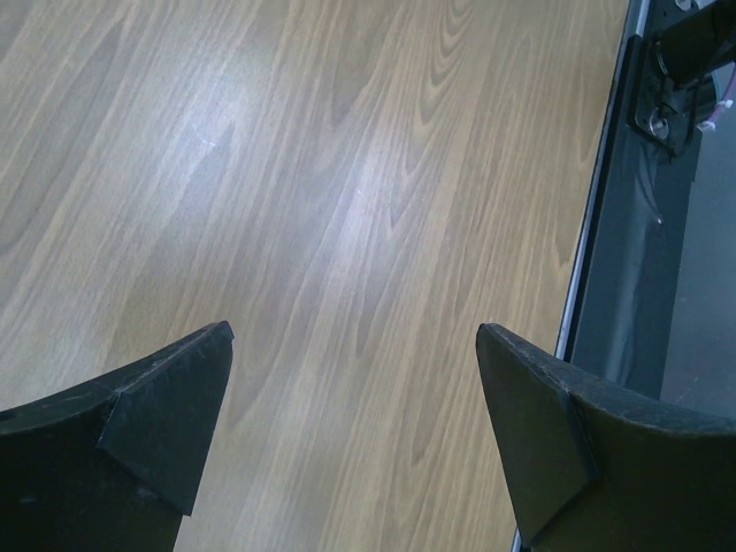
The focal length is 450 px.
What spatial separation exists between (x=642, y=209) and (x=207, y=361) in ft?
1.551

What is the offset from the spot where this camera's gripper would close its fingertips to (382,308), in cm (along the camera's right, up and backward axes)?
(1.4, -0.3, -17.7)

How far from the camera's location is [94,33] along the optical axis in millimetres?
262

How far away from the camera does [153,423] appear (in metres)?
0.098

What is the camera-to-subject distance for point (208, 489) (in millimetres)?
268

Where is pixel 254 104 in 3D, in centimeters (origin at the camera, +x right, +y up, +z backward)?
(-7.8, 11.9, -29.9)

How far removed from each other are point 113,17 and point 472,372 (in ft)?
1.115

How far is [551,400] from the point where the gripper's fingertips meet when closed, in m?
0.073

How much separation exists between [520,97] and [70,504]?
16.81 inches

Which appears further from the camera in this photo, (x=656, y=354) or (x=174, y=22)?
(x=656, y=354)

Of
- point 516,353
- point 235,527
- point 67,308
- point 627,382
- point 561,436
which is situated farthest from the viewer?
point 627,382

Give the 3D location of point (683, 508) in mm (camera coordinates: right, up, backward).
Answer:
(40, -29, -56)

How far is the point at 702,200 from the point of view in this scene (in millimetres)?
502

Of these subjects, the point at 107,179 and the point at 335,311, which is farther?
the point at 335,311

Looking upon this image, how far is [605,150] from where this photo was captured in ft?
1.458

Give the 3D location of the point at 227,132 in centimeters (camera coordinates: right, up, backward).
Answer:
(-9.3, 9.7, -29.0)

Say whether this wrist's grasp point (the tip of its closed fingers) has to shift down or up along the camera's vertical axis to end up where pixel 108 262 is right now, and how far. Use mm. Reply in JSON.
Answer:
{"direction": "up", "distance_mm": 28}

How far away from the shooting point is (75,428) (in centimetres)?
7.3

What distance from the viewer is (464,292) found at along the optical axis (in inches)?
14.11

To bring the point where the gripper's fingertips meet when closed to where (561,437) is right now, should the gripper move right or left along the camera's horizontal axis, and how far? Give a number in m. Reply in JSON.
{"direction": "right", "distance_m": 0.043}

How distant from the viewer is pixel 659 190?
472mm

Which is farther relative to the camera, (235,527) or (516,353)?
(235,527)

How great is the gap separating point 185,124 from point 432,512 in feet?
1.043

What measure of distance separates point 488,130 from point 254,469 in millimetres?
318

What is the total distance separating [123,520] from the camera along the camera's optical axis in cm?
8.6

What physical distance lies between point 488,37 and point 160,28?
10.46 inches

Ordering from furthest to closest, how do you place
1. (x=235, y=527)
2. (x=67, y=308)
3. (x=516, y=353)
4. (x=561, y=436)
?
(x=235, y=527)
(x=67, y=308)
(x=516, y=353)
(x=561, y=436)
